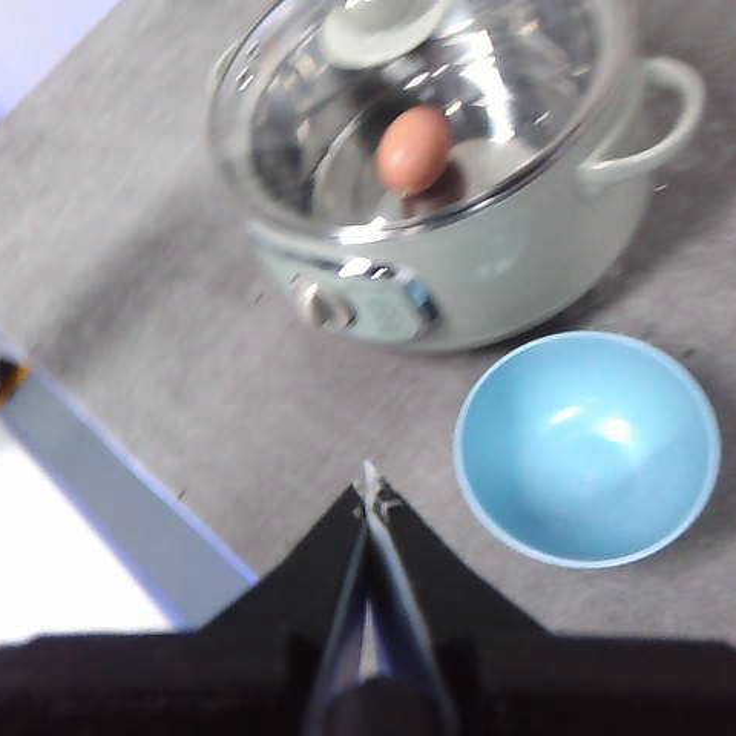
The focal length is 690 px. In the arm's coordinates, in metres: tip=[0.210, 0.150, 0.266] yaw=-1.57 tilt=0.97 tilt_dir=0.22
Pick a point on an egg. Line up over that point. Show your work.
Egg: pixel (414, 149)
Going straight down, the gripper lands at: (527, 688)
Gap right in the image ≈ -0.023 m
Gap up in the image ≈ 0.284 m
Image right, in the arm's axes = (cos(yaw), sin(yaw)) = (cos(-1.57), sin(-1.57)) = (0.001, -1.000)
Image up, in the arm's axes = (-sin(yaw), cos(yaw)) = (1.000, 0.001)
Move = gap right * image right + gap up * image up = -0.023 * (0.001, -1.000) + 0.284 * (1.000, 0.001) = (0.284, 0.023) m
Goal = tip + move = (0.210, 0.150) + (0.284, 0.023) = (0.494, 0.173) m
Distance to move = sqrt(0.284^2 + 0.023^2) = 0.285 m
Lined up before the move (within 0.02 m)? 0.285 >= 0.02, so no
